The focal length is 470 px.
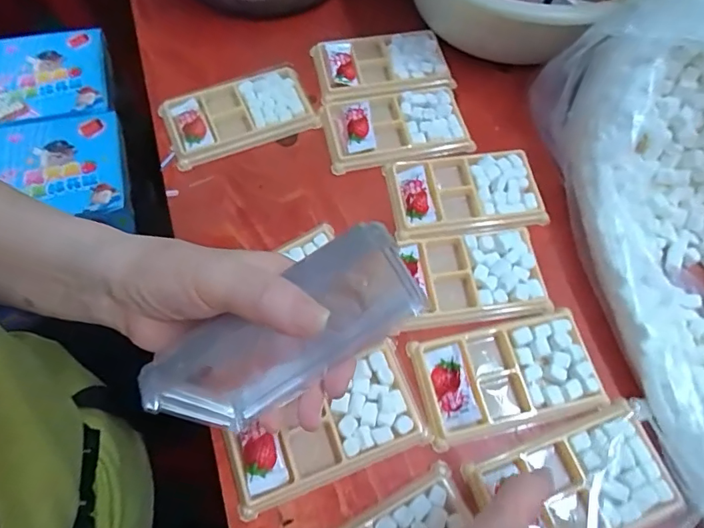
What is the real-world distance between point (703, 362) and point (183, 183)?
0.45 meters

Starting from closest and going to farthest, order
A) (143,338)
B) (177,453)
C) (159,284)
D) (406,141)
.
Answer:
1. (159,284)
2. (143,338)
3. (406,141)
4. (177,453)

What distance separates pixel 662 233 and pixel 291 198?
1.056ft

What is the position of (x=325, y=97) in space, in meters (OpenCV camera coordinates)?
(-0.025, -0.165, 0.469)

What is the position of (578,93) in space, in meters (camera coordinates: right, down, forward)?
(0.199, -0.150, 0.402)

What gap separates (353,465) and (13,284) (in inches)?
9.29

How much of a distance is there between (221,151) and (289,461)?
0.28m

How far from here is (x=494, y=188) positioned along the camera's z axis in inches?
16.49

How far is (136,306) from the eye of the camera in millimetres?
243

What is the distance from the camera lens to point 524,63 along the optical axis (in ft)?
1.57

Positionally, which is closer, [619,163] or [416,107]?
[619,163]

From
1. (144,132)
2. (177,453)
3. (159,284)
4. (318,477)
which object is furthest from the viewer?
(144,132)

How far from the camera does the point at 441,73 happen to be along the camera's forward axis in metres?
0.47

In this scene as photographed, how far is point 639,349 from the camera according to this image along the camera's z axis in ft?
1.11

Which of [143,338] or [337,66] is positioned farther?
[337,66]

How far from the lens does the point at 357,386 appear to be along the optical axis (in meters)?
0.34

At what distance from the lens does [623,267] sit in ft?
1.15

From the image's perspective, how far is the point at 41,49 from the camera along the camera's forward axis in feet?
2.26

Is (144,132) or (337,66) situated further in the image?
(144,132)

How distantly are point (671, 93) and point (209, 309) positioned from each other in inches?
15.30

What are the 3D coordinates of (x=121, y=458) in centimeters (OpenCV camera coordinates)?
(-18.6, 15.8, 39.2)

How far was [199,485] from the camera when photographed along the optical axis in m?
0.61

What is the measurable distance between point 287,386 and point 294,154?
0.24 meters
